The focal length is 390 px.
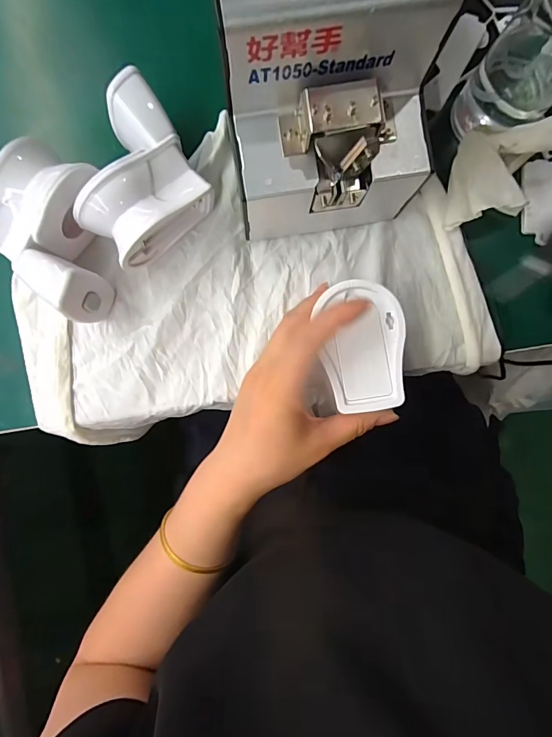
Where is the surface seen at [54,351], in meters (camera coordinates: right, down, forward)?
(-0.185, -0.014, 0.326)

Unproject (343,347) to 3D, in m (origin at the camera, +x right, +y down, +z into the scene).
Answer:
(0.046, -0.014, 0.273)

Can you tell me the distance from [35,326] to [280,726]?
316mm

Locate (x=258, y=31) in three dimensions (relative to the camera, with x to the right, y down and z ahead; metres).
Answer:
(-0.009, -0.170, 0.203)

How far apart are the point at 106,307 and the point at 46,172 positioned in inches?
4.07

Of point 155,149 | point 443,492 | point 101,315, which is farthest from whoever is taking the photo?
point 443,492

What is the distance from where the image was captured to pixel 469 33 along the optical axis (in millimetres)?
305

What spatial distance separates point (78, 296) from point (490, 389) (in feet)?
2.570

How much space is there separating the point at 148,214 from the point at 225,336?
10.8 cm

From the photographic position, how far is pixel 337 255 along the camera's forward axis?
0.338m

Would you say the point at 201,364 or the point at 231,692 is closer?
the point at 231,692

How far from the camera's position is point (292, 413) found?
0.256 meters

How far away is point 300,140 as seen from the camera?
0.835ft

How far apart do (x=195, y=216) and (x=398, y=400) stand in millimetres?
215

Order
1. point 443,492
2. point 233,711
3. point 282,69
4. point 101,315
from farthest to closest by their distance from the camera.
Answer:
point 443,492 → point 101,315 → point 282,69 → point 233,711

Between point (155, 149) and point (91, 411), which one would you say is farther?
point (91, 411)

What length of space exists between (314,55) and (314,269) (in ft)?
0.481

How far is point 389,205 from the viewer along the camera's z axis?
336 mm

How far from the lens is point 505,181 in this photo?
1.031 ft

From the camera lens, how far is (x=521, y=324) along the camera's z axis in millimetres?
340

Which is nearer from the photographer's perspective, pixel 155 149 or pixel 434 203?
pixel 155 149

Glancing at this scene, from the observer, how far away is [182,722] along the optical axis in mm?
176

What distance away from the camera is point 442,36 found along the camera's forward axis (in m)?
0.225
